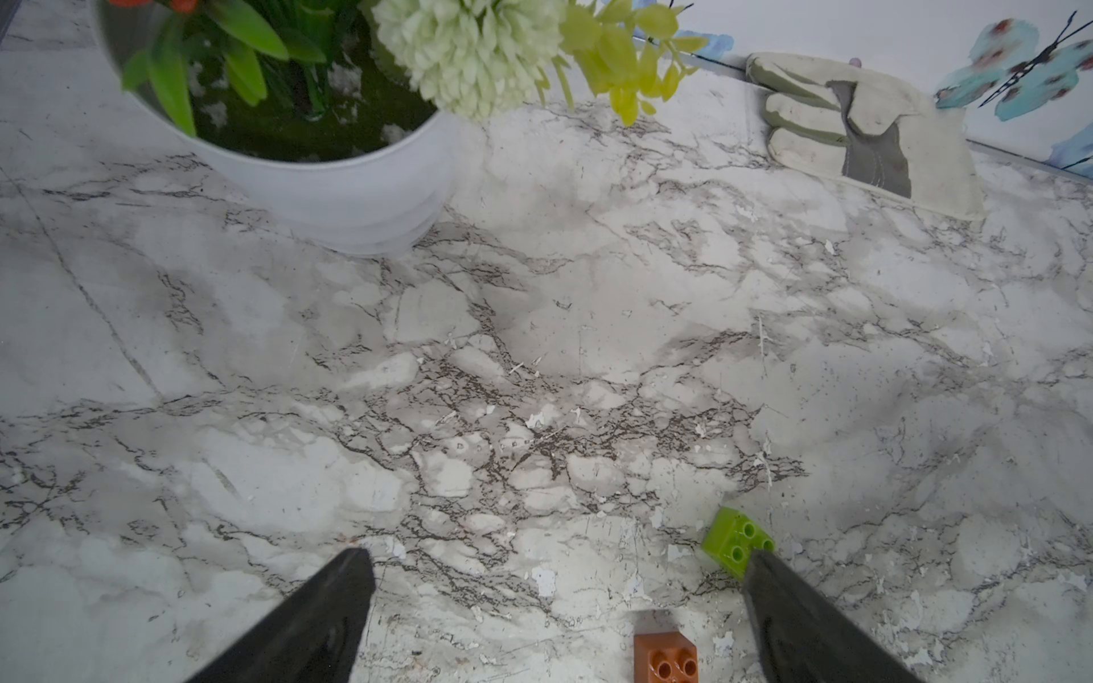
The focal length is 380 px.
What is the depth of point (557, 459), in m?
0.25
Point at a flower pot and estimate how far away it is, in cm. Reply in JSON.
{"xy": [362, 205], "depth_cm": 16.4}
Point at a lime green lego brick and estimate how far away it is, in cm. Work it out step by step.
Location: (734, 537)
Edge pixels: (718, 562), (753, 522)
Span in the image = √((753 − 718)² + (562 − 522)²) = 53 px
Real span ≈ 3.3 cm
Distance from the camera = focal length × real span / span in the image = 380 × 3.3 / 53 = 23.7 cm
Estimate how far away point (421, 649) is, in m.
0.21
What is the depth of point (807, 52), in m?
0.36
